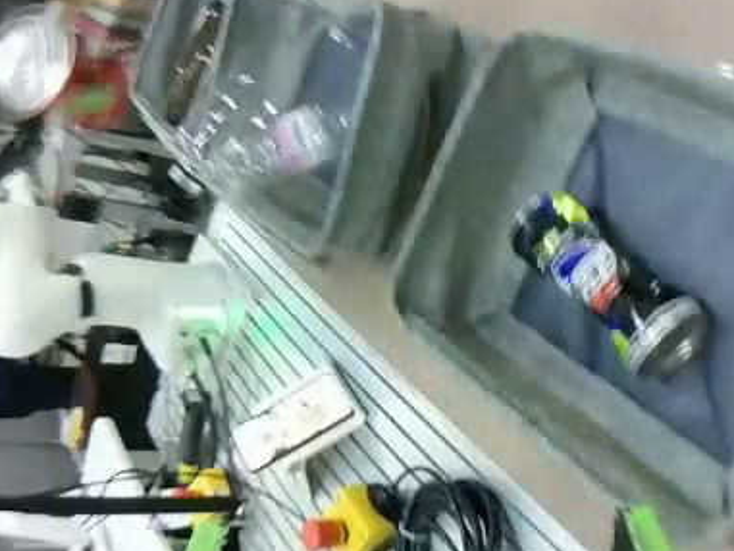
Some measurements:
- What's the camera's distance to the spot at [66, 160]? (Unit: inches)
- Estimated at 94.0 inches.
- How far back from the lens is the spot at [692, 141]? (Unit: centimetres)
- The spot at [692, 141] sits about 39.5 centimetres away.
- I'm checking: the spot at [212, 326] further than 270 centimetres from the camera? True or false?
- False
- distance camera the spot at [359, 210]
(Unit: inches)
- Estimated at 22.0 inches.
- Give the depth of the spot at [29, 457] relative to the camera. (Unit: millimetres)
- About 4300 millimetres.
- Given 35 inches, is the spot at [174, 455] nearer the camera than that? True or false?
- False
